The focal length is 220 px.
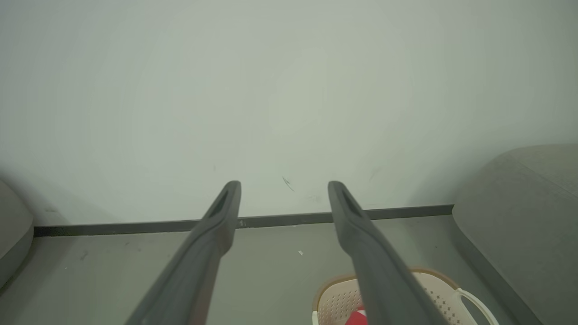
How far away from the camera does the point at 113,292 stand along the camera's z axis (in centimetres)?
50.8

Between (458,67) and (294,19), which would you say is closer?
(294,19)

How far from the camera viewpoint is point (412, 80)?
0.493m

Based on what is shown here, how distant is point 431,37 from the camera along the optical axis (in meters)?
0.447

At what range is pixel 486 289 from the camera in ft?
1.696

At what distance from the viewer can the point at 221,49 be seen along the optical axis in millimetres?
440

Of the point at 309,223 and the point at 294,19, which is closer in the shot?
the point at 294,19

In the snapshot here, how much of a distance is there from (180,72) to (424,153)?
0.639 metres

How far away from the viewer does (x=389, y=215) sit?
713 mm

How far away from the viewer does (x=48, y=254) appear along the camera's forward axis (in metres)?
0.581

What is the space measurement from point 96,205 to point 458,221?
0.993 m

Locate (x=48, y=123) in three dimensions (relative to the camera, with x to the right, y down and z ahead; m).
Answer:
(-0.563, -0.079, 0.488)

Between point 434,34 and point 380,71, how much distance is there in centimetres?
12.6

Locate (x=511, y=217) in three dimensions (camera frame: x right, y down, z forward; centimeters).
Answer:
(44.7, 12.2, 41.8)

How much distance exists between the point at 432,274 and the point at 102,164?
79.2 centimetres

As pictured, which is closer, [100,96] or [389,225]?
[100,96]

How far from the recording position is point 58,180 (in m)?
0.568

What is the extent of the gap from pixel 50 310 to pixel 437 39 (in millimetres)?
1045

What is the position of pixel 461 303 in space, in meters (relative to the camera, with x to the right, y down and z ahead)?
(0.312, 0.264, 0.377)

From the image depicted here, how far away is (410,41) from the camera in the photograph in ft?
1.476

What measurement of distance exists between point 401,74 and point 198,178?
1.843 ft

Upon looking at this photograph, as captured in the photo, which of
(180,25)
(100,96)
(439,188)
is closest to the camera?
(180,25)

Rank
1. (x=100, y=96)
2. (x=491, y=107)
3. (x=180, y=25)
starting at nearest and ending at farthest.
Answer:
(x=180, y=25), (x=100, y=96), (x=491, y=107)
